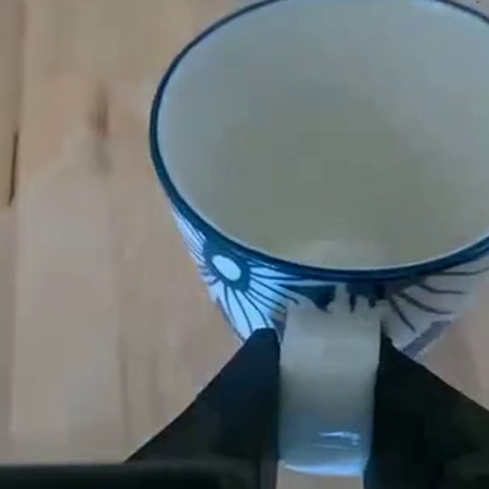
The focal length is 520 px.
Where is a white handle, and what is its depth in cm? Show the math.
Pixel: (329, 337)
Opposite edges: (318, 474), (334, 309)
Size in the image = √((334 − 318)² + (474 − 309)²) = 166 px
True size ≈ 2.9 cm
Depth = focal length × true size / size in the image = 520 × 2.9 / 166 = 9.1 cm
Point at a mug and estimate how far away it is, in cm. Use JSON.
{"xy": [358, 114], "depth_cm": 13.3}
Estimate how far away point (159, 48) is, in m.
0.26
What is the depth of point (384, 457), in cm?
7.8
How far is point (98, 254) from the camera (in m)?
0.22
